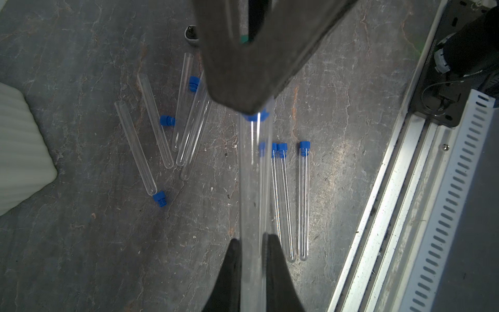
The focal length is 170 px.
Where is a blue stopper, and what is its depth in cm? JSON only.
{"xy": [160, 197], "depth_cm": 25.6}
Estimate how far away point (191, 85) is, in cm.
27.8
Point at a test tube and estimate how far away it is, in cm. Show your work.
Location: (148, 98)
Opposite edges: (140, 73), (170, 168)
Size in the image = sqrt((170 - 140)^2 + (168 - 73)^2) = 100 px
Real size: about 15.9 cm
Distance from the camera = focal length * real size / size in the image = 170 * 15.9 / 100 = 27.0 cm
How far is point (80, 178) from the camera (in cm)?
27.5
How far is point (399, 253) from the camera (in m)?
0.250
